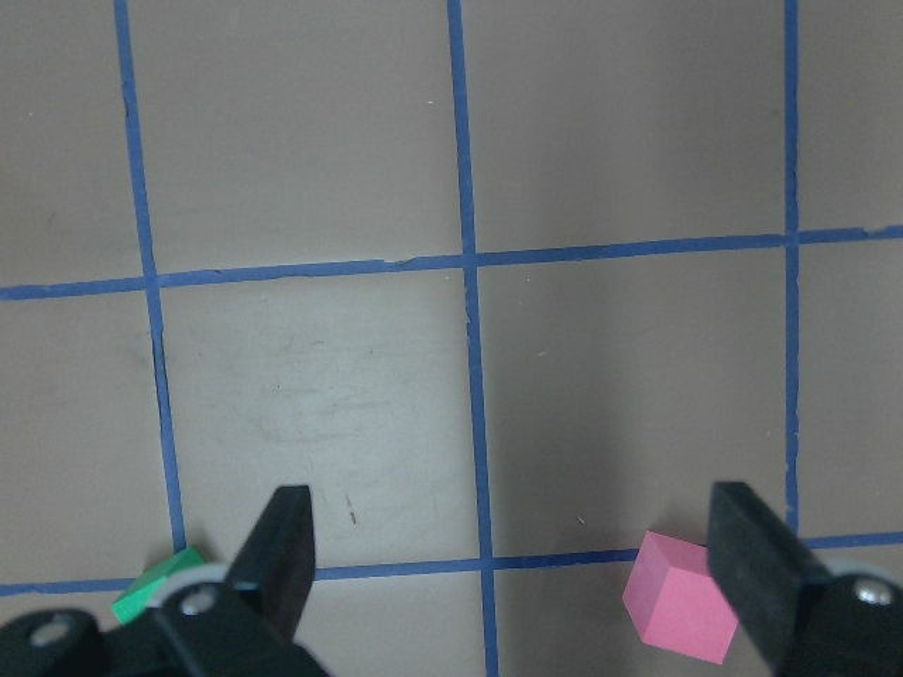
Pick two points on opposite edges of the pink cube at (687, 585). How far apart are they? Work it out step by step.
Real size ≈ 7.7 cm
Edges: (668, 649), (699, 547)
Size in pixels = √((699 - 668)² + (649 - 547)²) = 107 px
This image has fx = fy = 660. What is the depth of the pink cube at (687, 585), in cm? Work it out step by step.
Distance from the camera = focal length · real size / size in pixels = 660 · 7.7 / 107 = 47.5 cm
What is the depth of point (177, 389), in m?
0.501
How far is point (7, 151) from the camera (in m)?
0.481
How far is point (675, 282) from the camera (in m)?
0.491
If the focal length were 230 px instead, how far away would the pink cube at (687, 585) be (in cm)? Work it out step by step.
Distance from the camera = focal length · real size / size in pixels = 230 · 7.7 / 107 = 16.6 cm
